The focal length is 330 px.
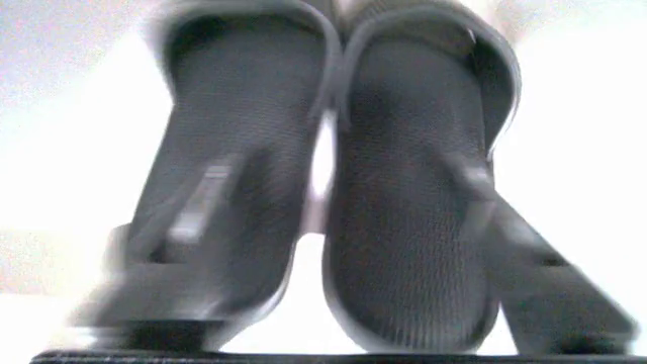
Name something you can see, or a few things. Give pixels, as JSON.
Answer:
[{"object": "black slippers", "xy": [335, 172]}]

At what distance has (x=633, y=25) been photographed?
10.16 inches
